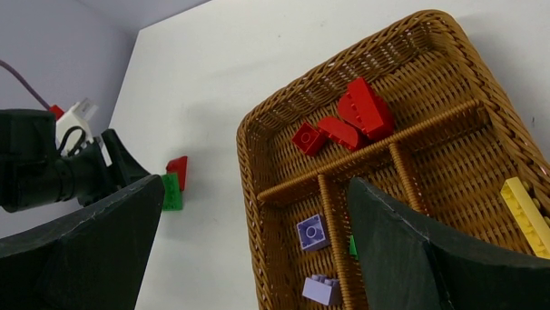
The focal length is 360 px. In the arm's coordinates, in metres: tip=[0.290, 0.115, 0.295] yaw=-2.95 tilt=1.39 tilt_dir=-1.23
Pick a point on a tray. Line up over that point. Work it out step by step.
Tray: at (460, 141)
Going straight down, the gripper lands at: (439, 262)
Offset right in the image ≈ 0.046 m
Offset up in the image ≈ 0.112 m
Image right, in the arm's axes = (cos(yaw), sin(yaw)) = (cos(-2.95), sin(-2.95)) = (-0.982, -0.190)
Image up, in the arm's axes = (-sin(yaw), cos(yaw)) = (0.190, -0.982)
Move = offset right × image right + offset up × image up = 0.046 × (-0.982, -0.190) + 0.112 × (0.190, -0.982) = (-0.024, -0.119) m
New position = tip + move = (0.290, 0.115) + (-0.024, -0.119) = (0.266, -0.004) m
Length of the move = √((-0.024)² + (-0.119)²) = 0.121 m
Lined up to begin with (within 0.02 m)? 0.121 ≥ 0.02, so no
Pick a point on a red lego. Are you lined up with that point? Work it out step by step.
Red lego: at (307, 137)
Going straight down, the gripper lands at: (439, 262)
Offset right in the image ≈ -0.119 m
Offset up in the image ≈ 0.158 m
Image right, in the arm's axes = (cos(yaw), sin(yaw)) = (cos(-2.95), sin(-2.95)) = (-0.982, -0.190)
Image up, in the arm's axes = (-sin(yaw), cos(yaw)) = (0.190, -0.982)
Move = offset right × image right + offset up × image up = -0.119 × (-0.982, -0.190) + 0.158 × (0.190, -0.982) = (0.147, -0.133) m
New position = tip + move = (0.290, 0.115) + (0.147, -0.133) = (0.437, -0.018) m
Length of the move = √(0.147² + (-0.133)²) = 0.198 m
Lined up (within 0.02 m)? 0.198 ≥ 0.02, so no
